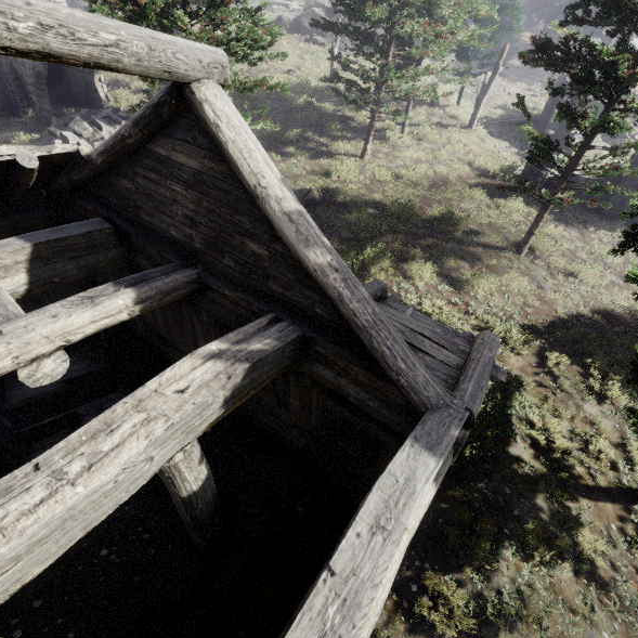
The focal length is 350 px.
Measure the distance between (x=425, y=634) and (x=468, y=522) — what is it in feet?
6.85

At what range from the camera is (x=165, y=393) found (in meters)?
3.57

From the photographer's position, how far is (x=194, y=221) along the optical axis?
17.7 feet

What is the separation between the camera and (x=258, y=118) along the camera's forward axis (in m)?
22.6

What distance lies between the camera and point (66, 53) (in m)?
3.32

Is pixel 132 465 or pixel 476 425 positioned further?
pixel 476 425

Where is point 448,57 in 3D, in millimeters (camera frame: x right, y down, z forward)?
(16239, -32544, 43921)

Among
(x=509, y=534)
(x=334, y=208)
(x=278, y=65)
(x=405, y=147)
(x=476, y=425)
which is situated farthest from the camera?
(x=278, y=65)

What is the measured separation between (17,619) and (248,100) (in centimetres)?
2752

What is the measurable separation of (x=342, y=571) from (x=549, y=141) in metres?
16.3

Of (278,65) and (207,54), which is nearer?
(207,54)

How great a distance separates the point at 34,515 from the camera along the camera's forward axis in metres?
2.64

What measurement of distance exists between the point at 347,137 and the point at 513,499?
2175 centimetres

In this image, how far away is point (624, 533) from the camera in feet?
23.5

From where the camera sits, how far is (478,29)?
67.2 ft

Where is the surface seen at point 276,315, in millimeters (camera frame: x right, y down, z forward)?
(-593, -41, 4881)

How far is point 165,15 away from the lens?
9742 millimetres

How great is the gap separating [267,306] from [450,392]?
274 cm

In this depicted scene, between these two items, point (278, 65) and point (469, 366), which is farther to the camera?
point (278, 65)

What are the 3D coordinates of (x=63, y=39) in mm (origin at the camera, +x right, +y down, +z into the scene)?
(-2303, -2515, 3236)

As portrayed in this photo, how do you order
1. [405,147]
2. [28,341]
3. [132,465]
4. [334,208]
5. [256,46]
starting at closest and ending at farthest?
1. [132,465]
2. [28,341]
3. [256,46]
4. [334,208]
5. [405,147]

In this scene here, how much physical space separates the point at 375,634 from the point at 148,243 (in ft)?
24.8

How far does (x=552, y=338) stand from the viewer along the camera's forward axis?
37.3 feet
